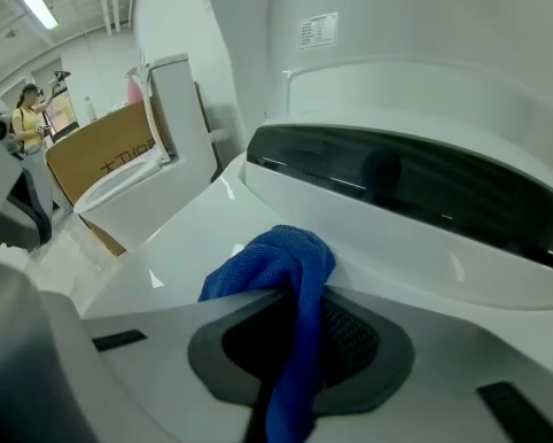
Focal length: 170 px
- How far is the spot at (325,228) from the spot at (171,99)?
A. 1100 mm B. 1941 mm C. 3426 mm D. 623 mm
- D
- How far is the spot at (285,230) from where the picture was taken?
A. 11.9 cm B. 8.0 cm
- A
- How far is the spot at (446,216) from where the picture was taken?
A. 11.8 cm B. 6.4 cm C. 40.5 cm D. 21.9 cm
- B
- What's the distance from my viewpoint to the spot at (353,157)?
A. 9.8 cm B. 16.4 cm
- A
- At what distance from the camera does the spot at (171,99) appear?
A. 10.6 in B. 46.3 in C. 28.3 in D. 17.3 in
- D
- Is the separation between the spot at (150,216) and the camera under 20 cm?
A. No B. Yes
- A
